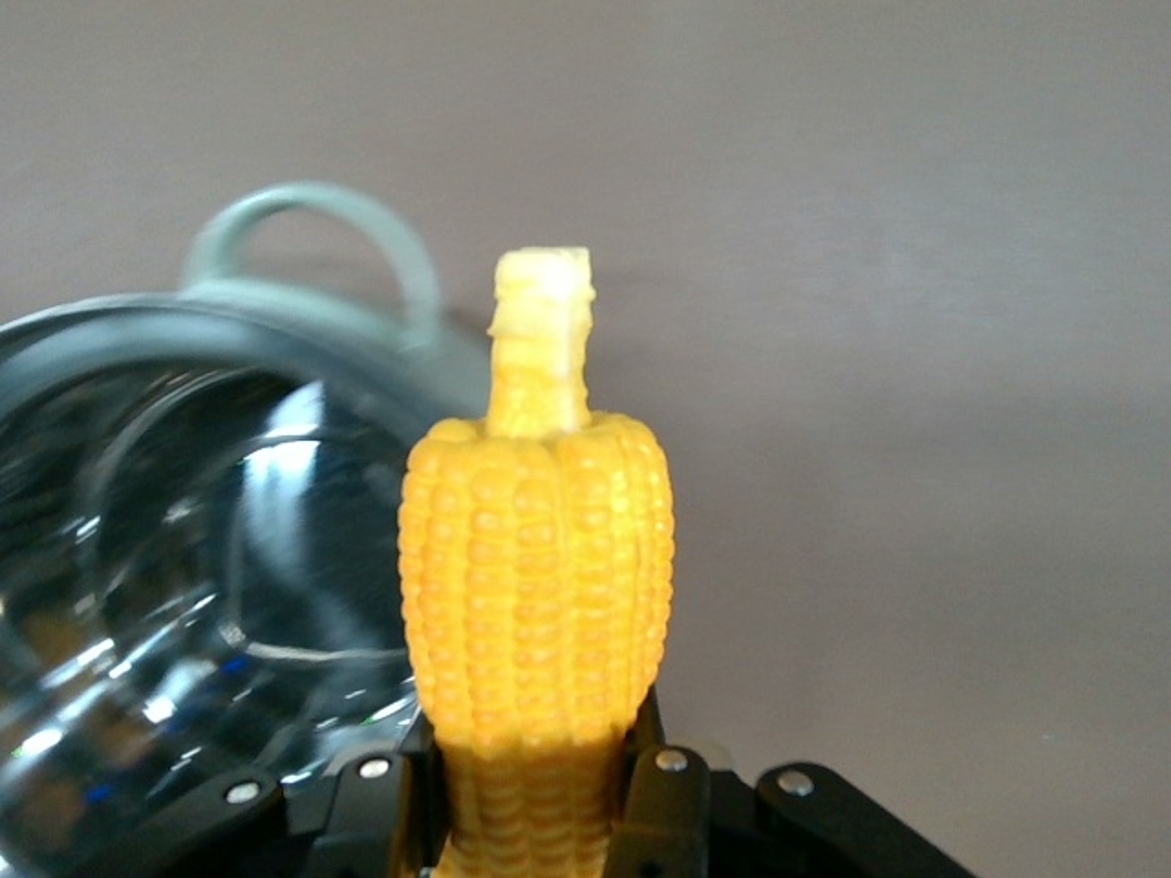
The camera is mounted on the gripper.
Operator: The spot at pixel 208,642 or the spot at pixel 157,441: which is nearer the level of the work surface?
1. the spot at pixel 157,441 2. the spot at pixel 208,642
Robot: 2
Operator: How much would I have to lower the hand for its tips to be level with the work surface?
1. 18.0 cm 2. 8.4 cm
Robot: 1
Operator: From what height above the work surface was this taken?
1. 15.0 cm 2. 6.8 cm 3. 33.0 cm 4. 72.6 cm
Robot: 3
